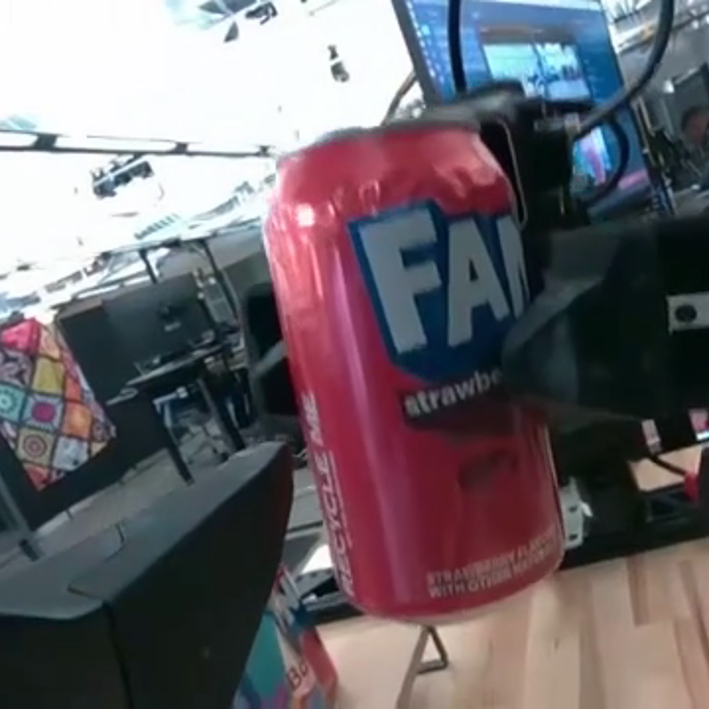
What is the distance between the camera and the red can near x=390, y=235? 5.5 inches
Could you tell me the width of the red can near x=390, y=235? 2.0 inches
What's the biggest dimension of the red can near x=390, y=235? 4.5 inches
